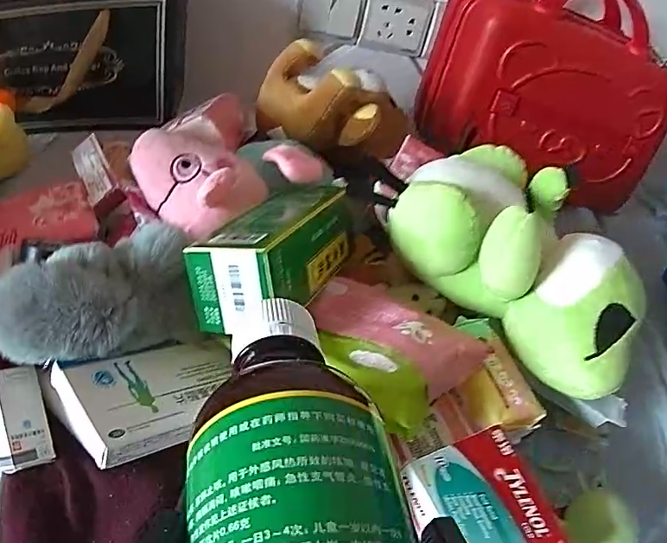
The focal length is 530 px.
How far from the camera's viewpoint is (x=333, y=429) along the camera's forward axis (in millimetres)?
102

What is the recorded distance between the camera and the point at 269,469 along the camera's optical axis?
91mm

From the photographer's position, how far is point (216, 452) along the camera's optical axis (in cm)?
10.0

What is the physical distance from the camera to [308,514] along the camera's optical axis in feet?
0.275

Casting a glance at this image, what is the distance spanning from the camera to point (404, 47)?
529 millimetres

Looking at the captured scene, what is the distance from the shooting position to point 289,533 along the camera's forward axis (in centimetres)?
8.0

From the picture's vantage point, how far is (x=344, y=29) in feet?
1.685

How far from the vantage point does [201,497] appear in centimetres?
9.5

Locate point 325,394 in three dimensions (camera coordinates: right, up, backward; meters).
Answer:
(-0.002, -0.026, -0.110)

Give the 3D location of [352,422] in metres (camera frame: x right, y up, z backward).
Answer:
(0.004, -0.031, -0.107)

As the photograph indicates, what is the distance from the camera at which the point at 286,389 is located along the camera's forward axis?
109mm

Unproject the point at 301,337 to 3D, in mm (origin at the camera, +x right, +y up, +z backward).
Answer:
(-9, -18, -147)
